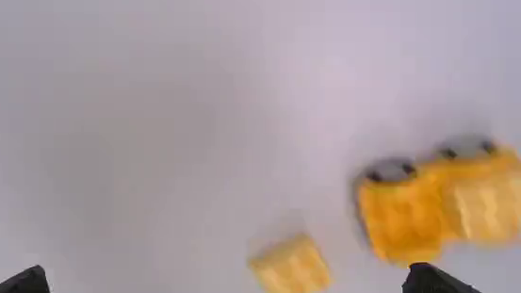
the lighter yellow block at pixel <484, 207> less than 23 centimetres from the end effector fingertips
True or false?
true

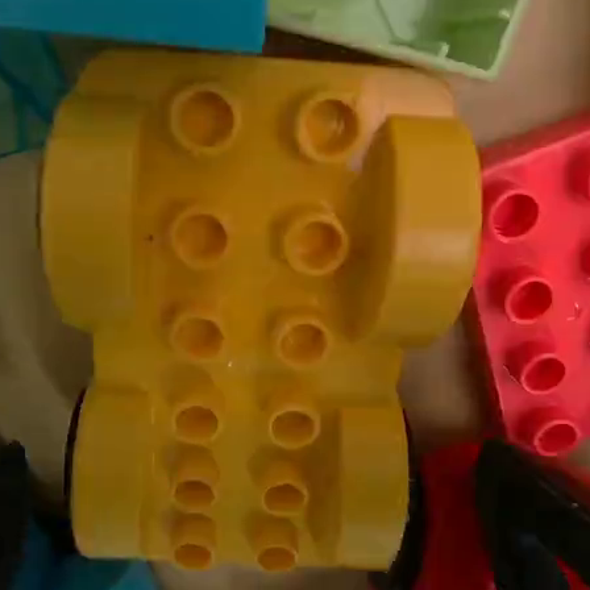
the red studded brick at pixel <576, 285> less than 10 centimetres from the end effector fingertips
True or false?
true

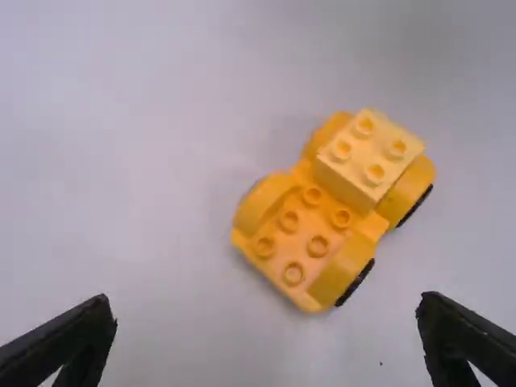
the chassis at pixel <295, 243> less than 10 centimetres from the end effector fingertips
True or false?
true

